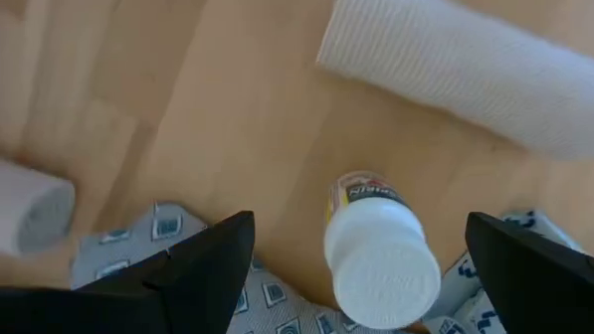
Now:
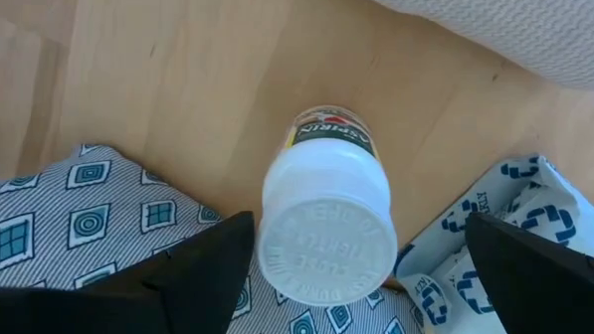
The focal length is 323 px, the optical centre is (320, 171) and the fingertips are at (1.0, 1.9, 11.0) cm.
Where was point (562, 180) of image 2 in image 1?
[555, 228]
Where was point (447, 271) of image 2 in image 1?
[467, 313]
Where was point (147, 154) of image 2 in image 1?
[210, 212]
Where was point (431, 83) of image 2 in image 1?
[443, 155]
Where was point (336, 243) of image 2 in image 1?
[396, 275]
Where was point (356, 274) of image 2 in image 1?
[409, 302]
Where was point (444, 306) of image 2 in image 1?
out of view
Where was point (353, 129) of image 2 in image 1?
[390, 190]
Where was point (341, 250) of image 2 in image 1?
[399, 283]
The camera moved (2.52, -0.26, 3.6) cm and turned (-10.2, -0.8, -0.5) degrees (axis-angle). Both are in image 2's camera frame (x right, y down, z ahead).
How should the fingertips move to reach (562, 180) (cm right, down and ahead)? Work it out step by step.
Match in image 1: (555, 228)
Lens distortion: small
With the camera's turn undone = (555, 228) rotated by (10.2, 0.8, 0.5) degrees = (558, 172)
Shift in y = 172 - 180 = -8 px, too small to triangulate
Estimated depth ≈ 15.7 cm
Right of the camera ≈ 11.9 cm
Down from the camera ≈ 0.5 cm
From the fingertips = (right, down, depth) - fingertips = (11.9, 0.5, 15.7) - (1.0, 1.9, 11.0) = (10.9, -1.4, 4.7) cm
Between the fingers? no
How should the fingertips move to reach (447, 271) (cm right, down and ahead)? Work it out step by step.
Match in image 1: (467, 313)
Lens distortion: small
With the camera's turn undone = (467, 313) rotated by (10.2, 0.8, 0.5) degrees = (463, 251)
Shift in y = 251 - 271 = -20 px
Pixels from centre = 251 - 171 = 80 px
Depth = (focal length × move down - pixels from centre × move ahead) / shift = (323 × (-0.26) - 80 × 3.6) / (-20) = (-83.98 - 288) / (-20) = -371.98 / (-20) = 18.6 cm
Right of the camera ≈ 7.4 cm
Down from the camera ≈ 5.9 cm
From the fingertips = (right, down, depth) - fingertips = (7.4, 5.9, 18.6) - (1.0, 1.9, 11.0) = (6.4, 4.0, 7.6) cm
Between the fingers? no
